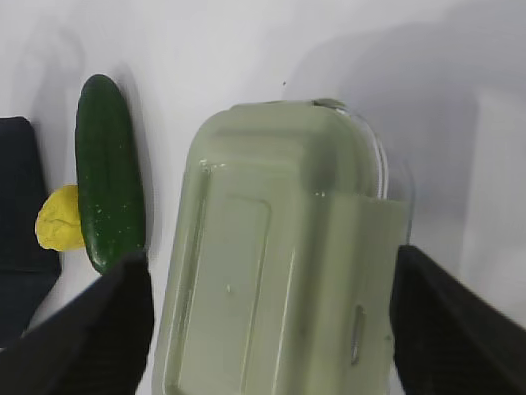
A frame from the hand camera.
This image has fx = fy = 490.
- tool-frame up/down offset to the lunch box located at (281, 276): 2.1 centimeters down
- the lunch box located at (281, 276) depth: 15.8 centimeters
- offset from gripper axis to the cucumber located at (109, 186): 10.8 centimeters left and 7.6 centimeters down
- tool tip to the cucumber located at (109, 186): 25.3 centimeters
